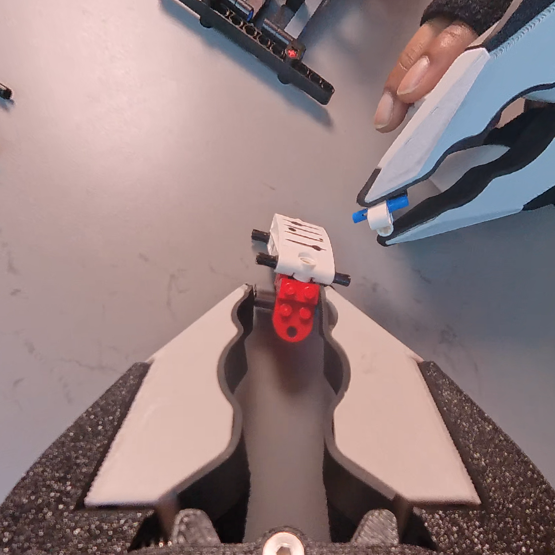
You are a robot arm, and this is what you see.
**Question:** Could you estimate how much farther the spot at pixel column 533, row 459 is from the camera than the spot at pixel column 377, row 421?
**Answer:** 10.0 cm.

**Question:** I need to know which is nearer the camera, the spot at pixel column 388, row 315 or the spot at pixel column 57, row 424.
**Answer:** The spot at pixel column 57, row 424.

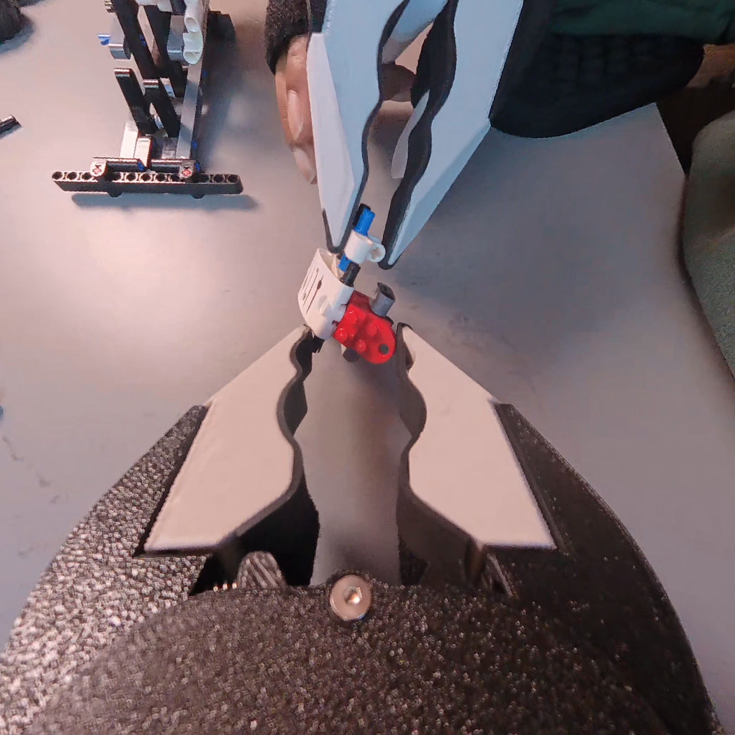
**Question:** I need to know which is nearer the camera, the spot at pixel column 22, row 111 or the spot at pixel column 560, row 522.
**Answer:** The spot at pixel column 560, row 522.

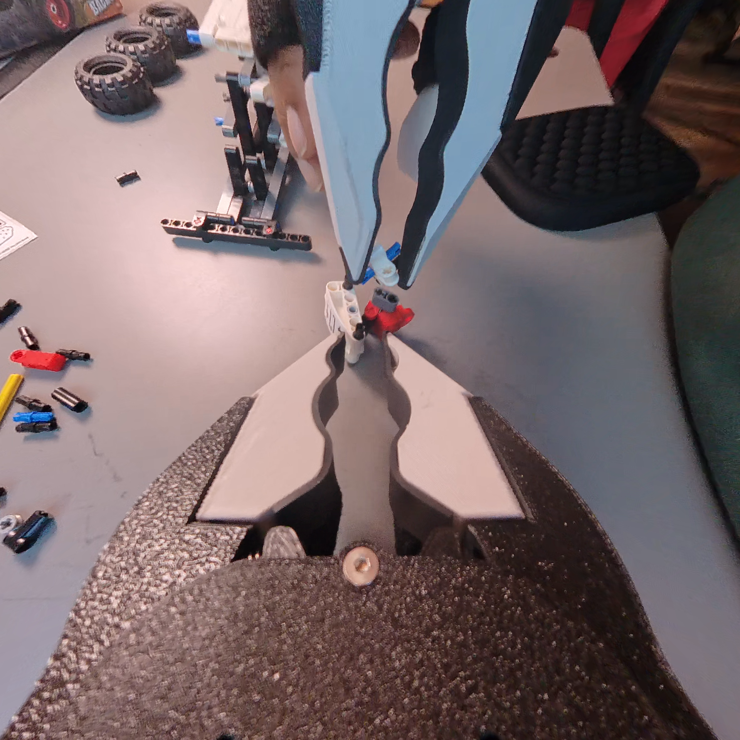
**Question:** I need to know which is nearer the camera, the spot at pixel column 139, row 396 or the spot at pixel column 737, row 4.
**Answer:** The spot at pixel column 139, row 396.

